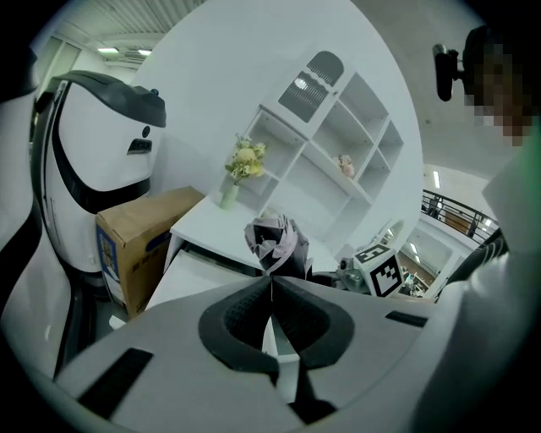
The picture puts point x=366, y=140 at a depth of 28.0 inches.
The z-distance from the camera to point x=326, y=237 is 45.9 inches.
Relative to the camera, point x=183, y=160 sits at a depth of 29.4 inches.
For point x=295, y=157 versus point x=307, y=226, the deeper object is point x=307, y=226.
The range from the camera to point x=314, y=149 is 26.2 inches.
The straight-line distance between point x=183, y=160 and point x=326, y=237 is 53.6 inches.
